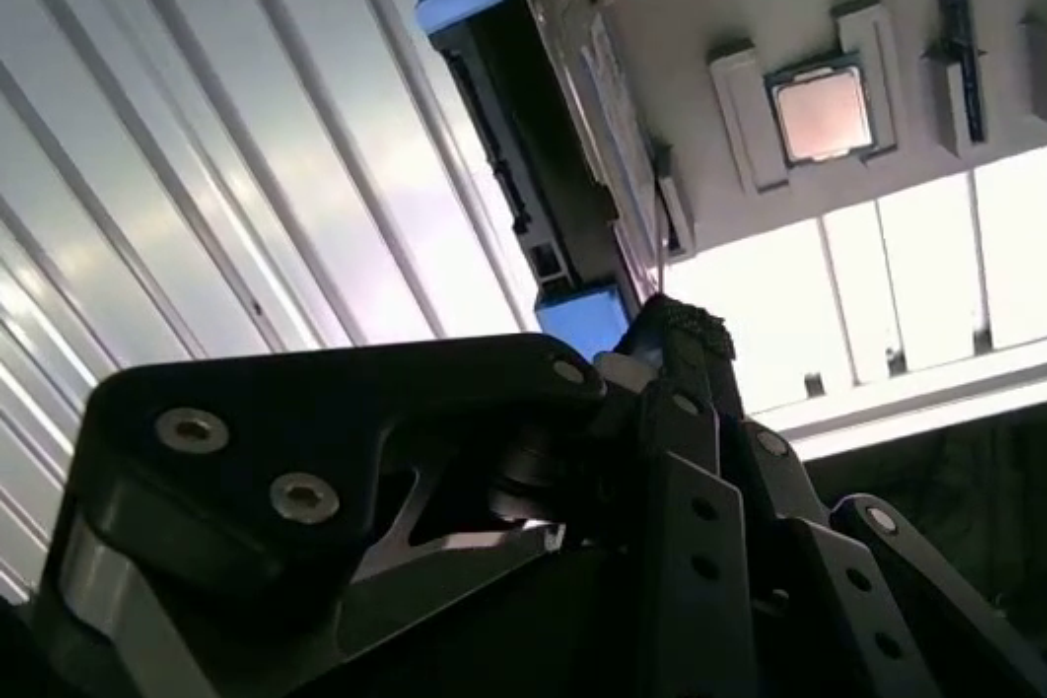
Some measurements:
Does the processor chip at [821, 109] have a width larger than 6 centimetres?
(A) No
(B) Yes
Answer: A
